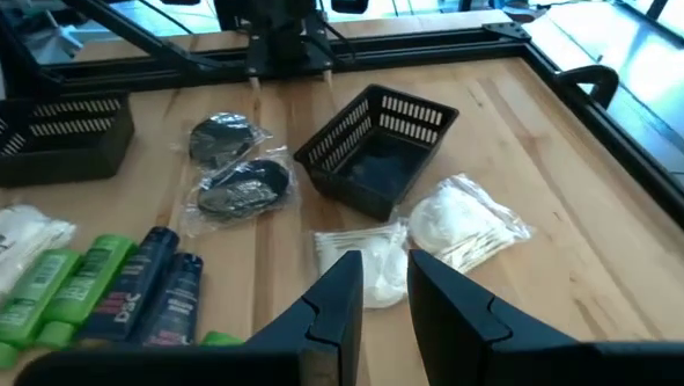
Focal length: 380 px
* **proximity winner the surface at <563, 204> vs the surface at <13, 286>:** the surface at <13, 286>
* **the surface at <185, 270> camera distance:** 12.3 in
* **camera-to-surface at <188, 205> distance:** 15.6 in
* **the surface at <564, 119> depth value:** 18.5 in
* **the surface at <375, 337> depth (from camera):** 11.4 in
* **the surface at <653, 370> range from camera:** 1.3 in
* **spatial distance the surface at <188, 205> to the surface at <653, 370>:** 16.1 in
